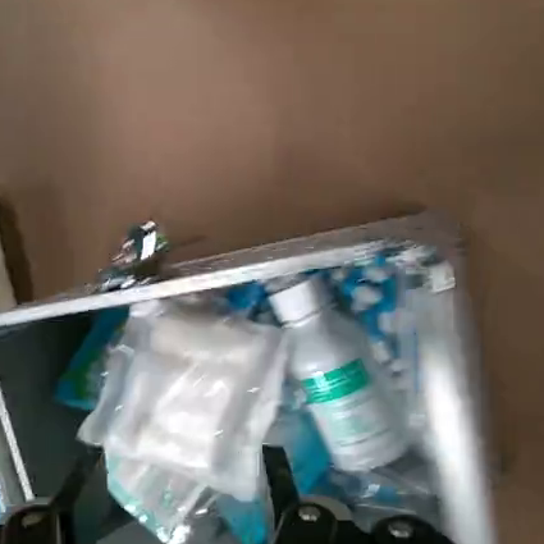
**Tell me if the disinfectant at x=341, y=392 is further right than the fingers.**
Yes.

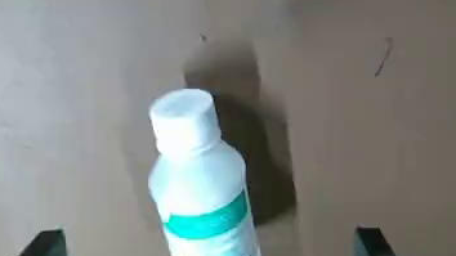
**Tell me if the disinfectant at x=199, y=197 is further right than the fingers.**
No.

